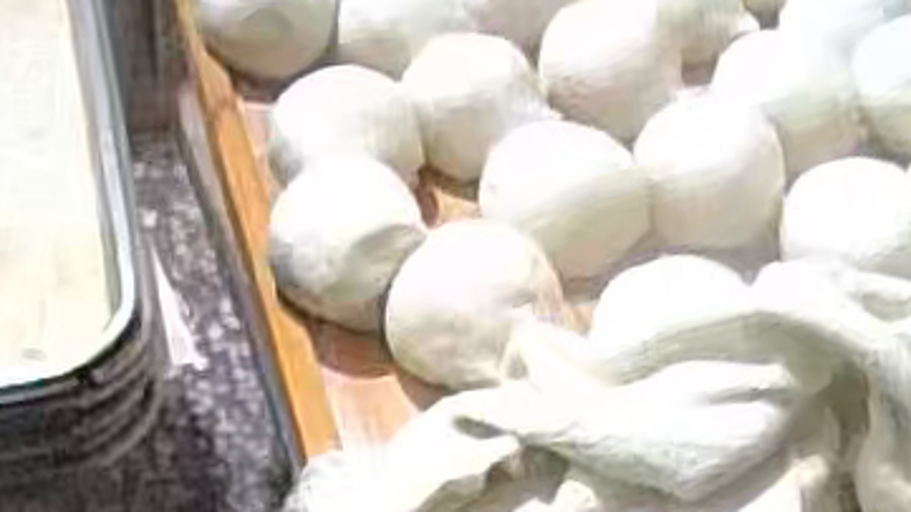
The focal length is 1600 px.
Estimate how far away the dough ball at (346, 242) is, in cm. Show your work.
Endpoints: (378, 160), (303, 314)
Physical size ≈ 7.0 cm
Size in pixels = √((378 - 303)² + (314 - 160)²) = 171 px
Distance = focal length × physical size / size in pixels = 1600 × 7.0 / 171 = 65.5 cm
